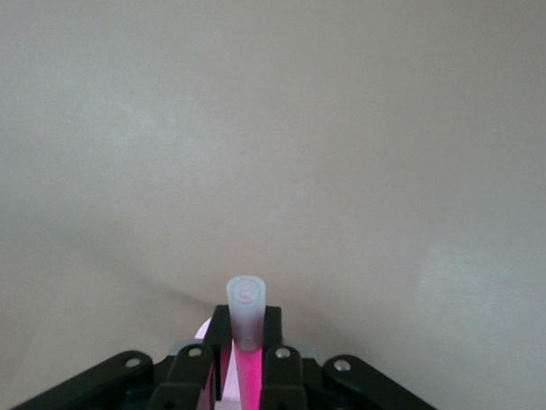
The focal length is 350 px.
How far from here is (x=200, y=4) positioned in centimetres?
33.0

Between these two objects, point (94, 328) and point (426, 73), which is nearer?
point (94, 328)

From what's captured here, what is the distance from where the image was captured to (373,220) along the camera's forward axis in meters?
0.329

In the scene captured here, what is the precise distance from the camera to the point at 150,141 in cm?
32.0

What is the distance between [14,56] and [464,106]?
1.387ft

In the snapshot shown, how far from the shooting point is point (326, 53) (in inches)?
13.21

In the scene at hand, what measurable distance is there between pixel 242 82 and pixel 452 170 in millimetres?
216

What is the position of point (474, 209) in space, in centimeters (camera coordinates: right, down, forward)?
(19.3, 0.4, 33.6)

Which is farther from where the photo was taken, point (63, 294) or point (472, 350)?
point (472, 350)

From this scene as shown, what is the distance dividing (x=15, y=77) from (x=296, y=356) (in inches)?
13.91

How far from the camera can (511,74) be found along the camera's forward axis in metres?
0.346

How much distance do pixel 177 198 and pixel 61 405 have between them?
0.778 feet

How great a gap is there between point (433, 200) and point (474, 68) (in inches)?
5.39

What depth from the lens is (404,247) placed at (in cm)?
32.9

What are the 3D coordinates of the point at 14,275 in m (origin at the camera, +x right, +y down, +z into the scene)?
(-0.228, 0.062, 0.304)

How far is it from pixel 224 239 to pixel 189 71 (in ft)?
0.524

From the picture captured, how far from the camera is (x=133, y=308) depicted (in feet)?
1.014

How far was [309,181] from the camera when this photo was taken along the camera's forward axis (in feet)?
1.073

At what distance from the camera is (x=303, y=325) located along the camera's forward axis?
318mm

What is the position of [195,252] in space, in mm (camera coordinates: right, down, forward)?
(-70, 43, 316)

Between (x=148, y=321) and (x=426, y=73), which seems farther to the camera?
(x=426, y=73)
